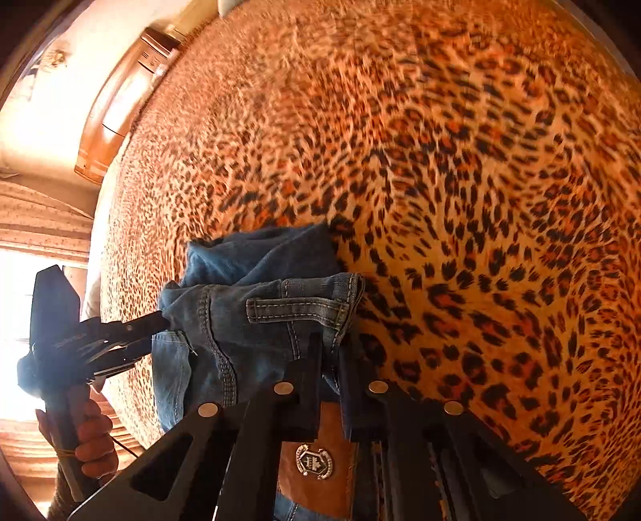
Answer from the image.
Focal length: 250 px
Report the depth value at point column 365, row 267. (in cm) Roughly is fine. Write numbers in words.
fifteen centimetres
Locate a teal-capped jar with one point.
no teal-capped jar in view
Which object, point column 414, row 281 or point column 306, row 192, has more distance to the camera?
point column 306, row 192
